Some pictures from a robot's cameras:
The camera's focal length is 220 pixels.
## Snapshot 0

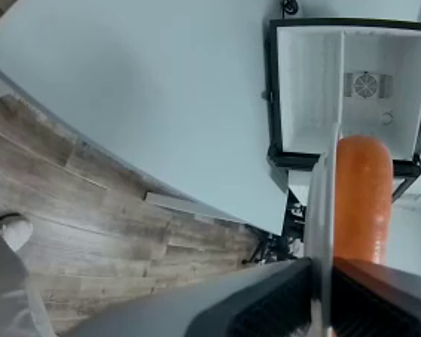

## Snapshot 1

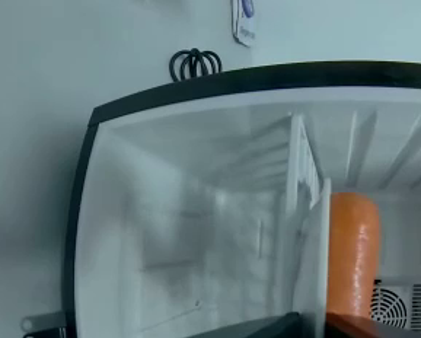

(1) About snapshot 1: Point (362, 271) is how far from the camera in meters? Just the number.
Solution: 0.093
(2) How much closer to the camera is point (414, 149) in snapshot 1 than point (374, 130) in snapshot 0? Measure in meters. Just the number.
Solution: 0.534
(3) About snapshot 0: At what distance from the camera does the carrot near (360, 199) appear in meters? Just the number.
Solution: 0.103
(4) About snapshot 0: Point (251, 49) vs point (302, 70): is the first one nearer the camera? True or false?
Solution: True
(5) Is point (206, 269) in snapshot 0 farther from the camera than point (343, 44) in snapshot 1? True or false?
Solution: True
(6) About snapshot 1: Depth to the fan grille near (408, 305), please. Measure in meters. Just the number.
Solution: 0.168
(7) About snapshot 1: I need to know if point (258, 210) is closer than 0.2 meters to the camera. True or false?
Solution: False
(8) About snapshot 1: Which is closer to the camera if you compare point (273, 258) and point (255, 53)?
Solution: point (273, 258)
